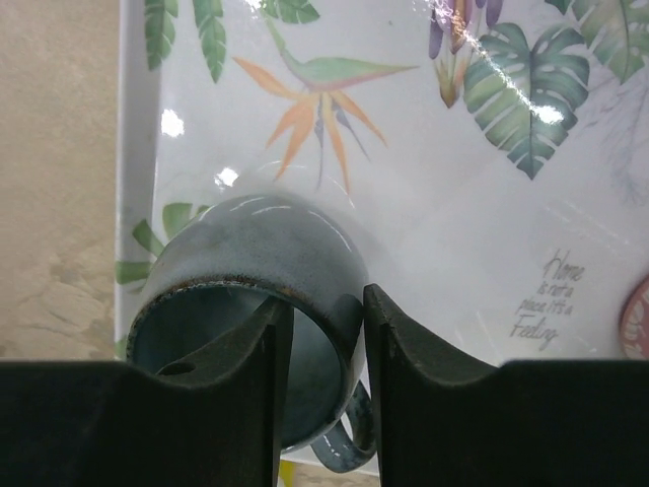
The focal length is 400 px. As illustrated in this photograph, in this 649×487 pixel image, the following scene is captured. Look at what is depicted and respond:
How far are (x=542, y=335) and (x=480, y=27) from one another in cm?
16.9

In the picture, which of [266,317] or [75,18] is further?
[75,18]

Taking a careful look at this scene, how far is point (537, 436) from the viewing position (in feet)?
0.105

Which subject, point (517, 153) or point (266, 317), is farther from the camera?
point (517, 153)

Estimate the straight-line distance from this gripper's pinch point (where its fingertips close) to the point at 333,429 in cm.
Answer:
5.4

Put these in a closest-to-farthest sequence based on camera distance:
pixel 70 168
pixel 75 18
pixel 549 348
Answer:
pixel 75 18 → pixel 70 168 → pixel 549 348

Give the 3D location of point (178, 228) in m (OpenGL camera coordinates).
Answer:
(-0.081, 0.011, -0.211)

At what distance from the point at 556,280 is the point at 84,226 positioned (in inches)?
10.24

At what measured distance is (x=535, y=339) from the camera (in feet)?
0.766

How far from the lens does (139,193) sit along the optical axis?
0.644 ft

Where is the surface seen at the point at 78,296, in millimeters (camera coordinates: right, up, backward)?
(-150, -29, -235)

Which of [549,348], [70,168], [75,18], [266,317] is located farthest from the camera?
[549,348]

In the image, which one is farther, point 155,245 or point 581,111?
point 155,245

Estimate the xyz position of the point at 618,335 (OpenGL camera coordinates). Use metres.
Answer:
(0.169, -0.051, -0.231)

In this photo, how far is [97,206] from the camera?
211mm

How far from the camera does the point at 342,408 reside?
144 mm

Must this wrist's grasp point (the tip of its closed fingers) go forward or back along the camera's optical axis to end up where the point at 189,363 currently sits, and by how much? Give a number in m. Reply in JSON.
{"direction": "back", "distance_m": 0.073}

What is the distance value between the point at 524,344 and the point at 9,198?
29.9cm

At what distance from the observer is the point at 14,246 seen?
8.70 inches

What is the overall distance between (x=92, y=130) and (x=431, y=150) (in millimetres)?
166

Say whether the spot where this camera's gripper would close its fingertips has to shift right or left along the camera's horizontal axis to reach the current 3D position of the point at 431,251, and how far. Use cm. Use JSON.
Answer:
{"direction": "right", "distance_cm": 5.4}

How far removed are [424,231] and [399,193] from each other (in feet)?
0.082

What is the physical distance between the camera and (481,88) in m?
0.179

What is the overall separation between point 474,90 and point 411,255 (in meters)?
0.085

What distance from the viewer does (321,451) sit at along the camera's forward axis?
0.156 m

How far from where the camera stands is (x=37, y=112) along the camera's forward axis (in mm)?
191

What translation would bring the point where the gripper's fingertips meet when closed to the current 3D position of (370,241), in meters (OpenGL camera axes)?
(0.022, 0.019, -0.060)
